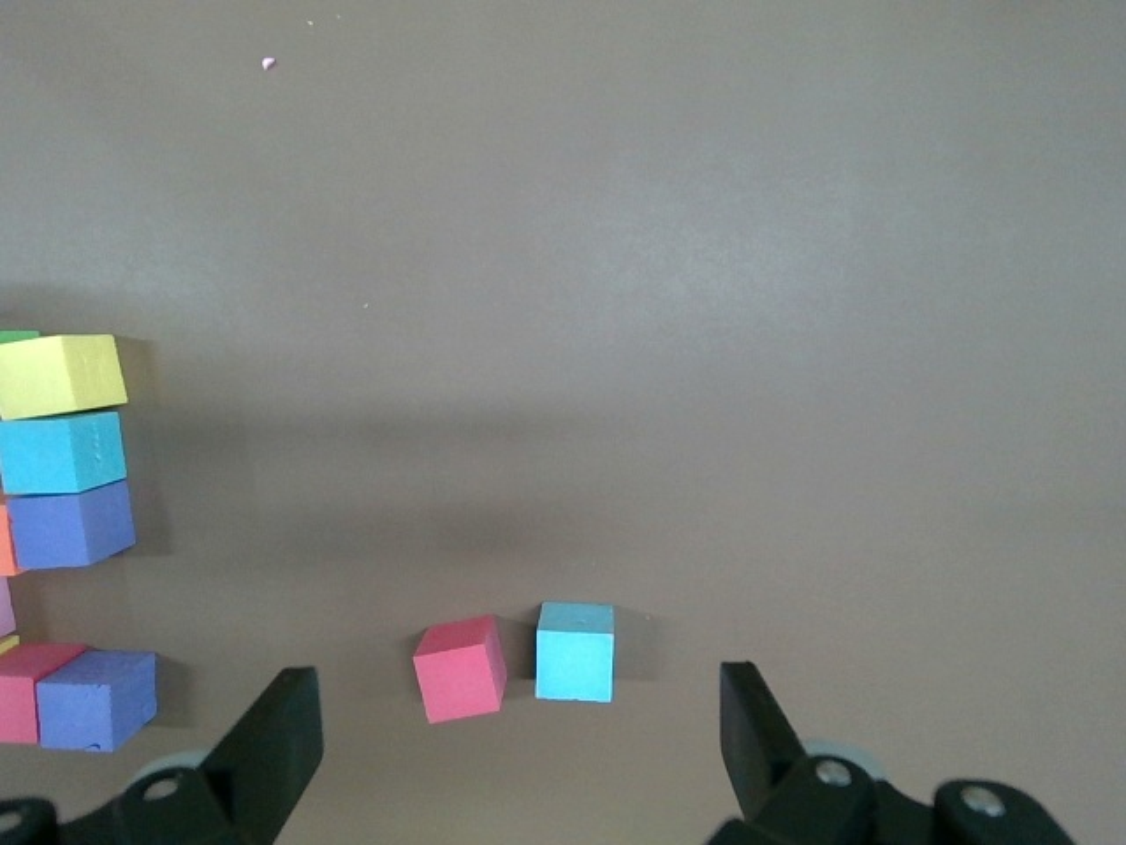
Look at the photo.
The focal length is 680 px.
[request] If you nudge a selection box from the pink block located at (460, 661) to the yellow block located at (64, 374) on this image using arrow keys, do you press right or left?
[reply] left
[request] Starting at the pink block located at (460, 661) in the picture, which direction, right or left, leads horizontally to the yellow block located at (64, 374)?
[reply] left
